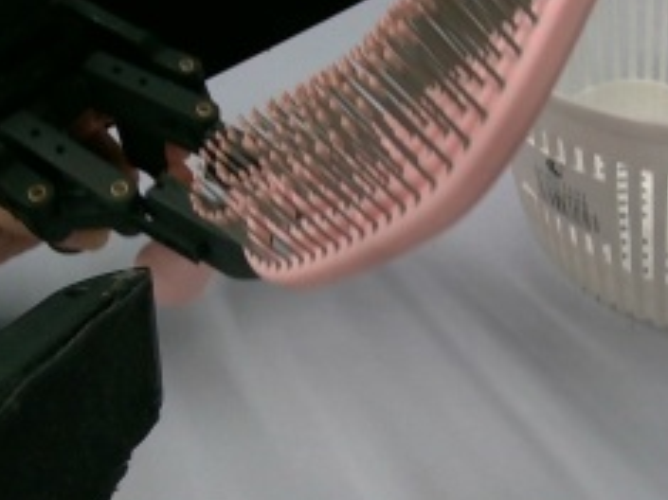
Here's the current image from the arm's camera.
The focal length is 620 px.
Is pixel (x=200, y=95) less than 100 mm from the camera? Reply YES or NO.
NO.
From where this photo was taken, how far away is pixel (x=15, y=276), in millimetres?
411
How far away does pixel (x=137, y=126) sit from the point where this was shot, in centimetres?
22.3
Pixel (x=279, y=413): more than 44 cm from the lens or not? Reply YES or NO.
NO.
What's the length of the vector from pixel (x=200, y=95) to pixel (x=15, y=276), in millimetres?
257
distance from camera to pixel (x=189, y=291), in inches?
9.9
